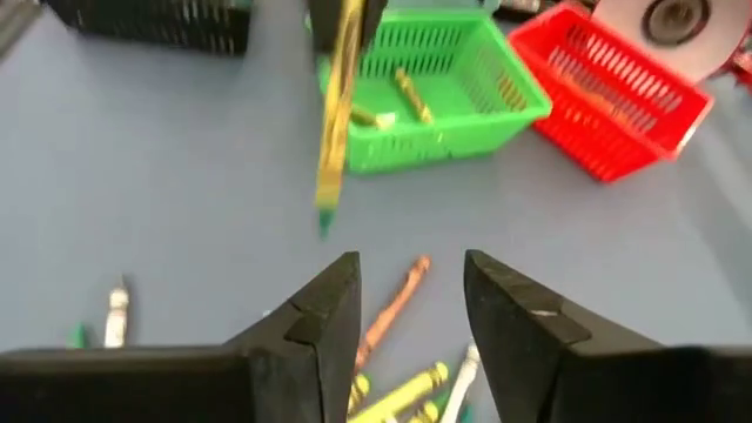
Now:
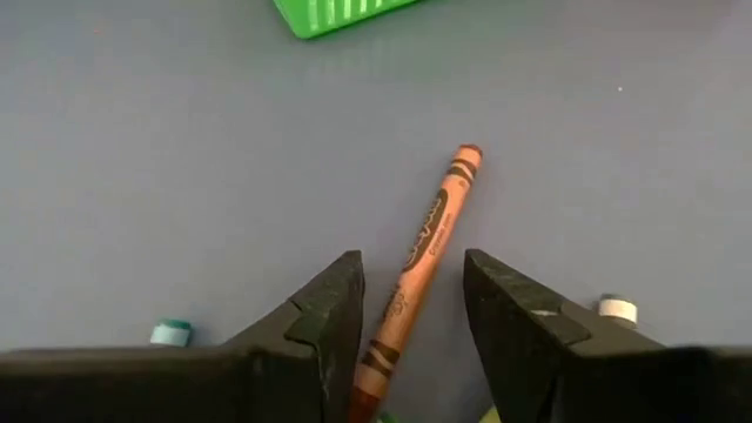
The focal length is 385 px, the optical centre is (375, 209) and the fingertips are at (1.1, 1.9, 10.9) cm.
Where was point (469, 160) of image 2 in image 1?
[424, 264]
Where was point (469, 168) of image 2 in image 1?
[423, 268]
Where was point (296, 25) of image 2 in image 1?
[354, 164]
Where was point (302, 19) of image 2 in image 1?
[359, 161]
